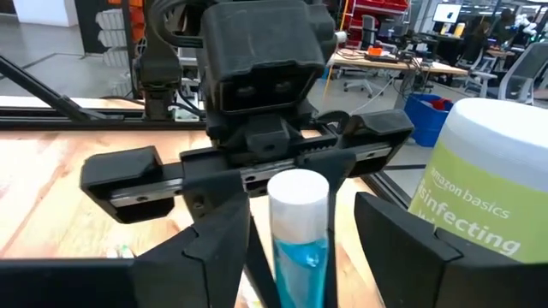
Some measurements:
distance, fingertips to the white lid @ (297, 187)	0.4 inches.
